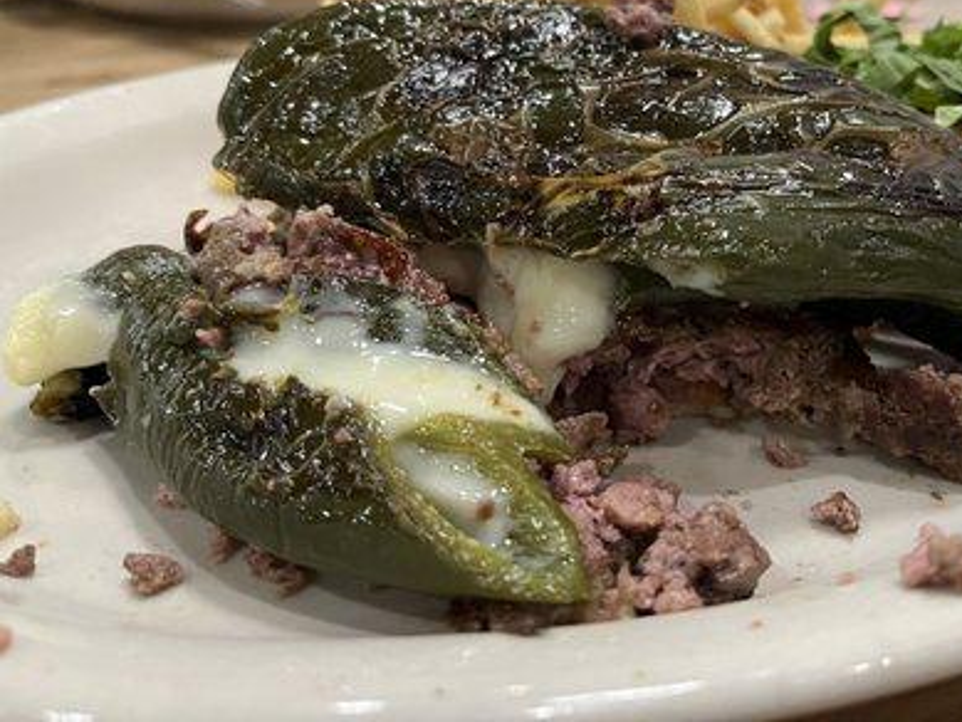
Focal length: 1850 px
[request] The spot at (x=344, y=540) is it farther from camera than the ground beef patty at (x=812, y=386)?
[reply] No.
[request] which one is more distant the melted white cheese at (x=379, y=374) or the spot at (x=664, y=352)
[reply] The spot at (x=664, y=352).
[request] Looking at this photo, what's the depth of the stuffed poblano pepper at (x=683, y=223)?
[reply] 247 mm.
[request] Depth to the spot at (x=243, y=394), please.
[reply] 231 mm.
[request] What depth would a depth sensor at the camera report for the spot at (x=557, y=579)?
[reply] 215 mm.
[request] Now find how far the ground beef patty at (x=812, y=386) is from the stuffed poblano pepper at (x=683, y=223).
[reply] 34 mm.
